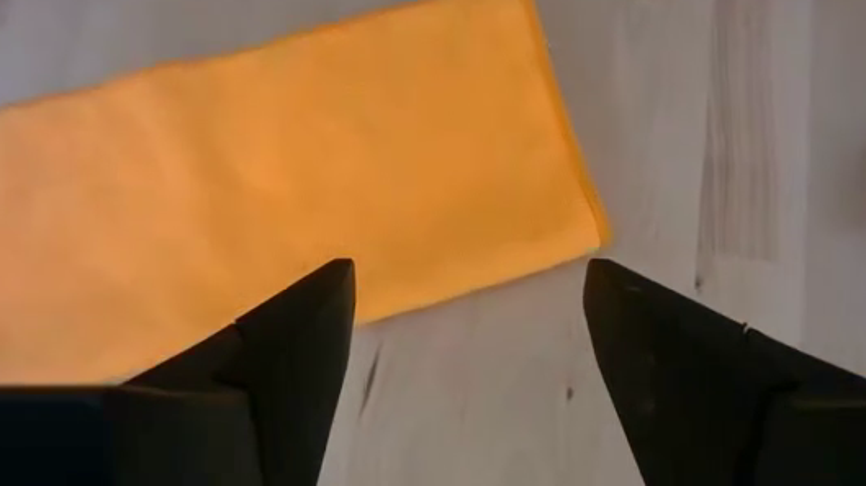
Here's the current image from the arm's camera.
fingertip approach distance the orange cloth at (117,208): 6.0 inches
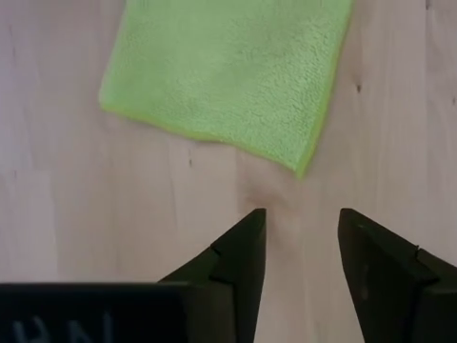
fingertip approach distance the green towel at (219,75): 5.4 inches
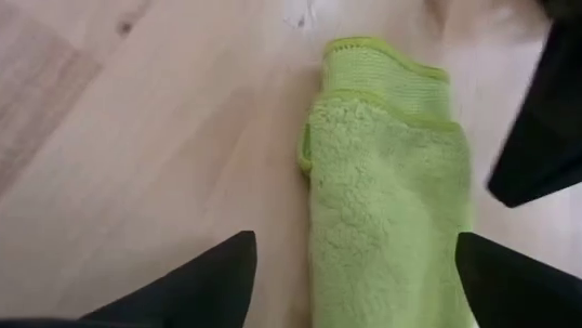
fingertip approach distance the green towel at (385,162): 1.9 inches
